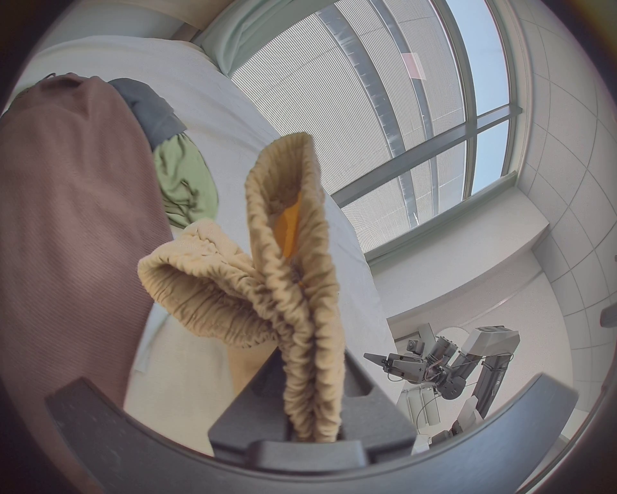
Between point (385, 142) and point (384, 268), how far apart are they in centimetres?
151.3

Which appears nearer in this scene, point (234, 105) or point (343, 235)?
point (234, 105)

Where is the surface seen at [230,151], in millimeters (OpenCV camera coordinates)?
(-180, -223, 330)

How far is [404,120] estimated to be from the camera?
1.051m

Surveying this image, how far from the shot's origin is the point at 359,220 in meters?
1.761

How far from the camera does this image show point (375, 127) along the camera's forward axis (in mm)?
1076

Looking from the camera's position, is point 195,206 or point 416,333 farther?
point 416,333

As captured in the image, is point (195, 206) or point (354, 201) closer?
point (195, 206)

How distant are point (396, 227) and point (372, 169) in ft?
2.769

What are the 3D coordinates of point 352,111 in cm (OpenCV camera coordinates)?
(31.7, -97.2, 96.4)

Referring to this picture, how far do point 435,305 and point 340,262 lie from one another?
6.990 feet

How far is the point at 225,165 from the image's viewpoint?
0.978 feet

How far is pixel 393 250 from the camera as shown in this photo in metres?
2.016

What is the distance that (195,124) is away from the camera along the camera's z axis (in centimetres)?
24.9

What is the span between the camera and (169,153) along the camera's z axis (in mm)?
148

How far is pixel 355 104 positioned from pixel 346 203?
83.3 cm

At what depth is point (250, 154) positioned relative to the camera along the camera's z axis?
41.2 cm

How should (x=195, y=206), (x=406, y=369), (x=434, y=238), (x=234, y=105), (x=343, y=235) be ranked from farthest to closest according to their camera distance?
(x=434, y=238), (x=343, y=235), (x=234, y=105), (x=406, y=369), (x=195, y=206)

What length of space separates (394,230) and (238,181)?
201.7 cm

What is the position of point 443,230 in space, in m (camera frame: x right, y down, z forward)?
(1.741, -0.225, 1.774)

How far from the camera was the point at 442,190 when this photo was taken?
1.527m

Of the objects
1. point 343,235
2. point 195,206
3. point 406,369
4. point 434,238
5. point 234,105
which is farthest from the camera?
point 434,238

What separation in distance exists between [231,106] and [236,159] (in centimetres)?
32.7
